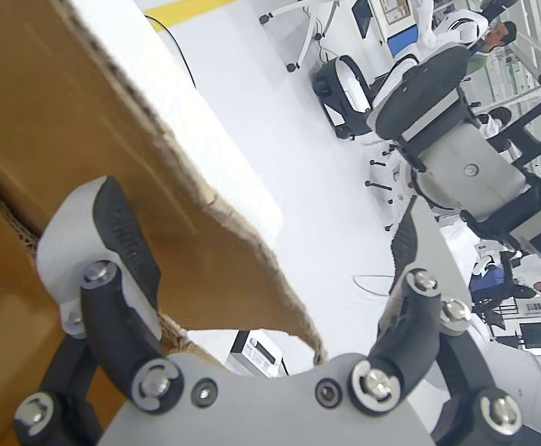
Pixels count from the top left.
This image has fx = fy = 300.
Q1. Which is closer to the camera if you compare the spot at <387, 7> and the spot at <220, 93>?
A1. spot at <220, 93>

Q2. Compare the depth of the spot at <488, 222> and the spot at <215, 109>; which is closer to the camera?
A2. spot at <488, 222>

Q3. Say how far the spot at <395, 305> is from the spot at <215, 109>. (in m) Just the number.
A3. 1.50

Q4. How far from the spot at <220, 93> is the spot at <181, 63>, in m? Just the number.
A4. 0.25

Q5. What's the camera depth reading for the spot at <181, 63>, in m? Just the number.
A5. 1.29

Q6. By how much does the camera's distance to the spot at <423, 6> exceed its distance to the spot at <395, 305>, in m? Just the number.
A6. 1.58

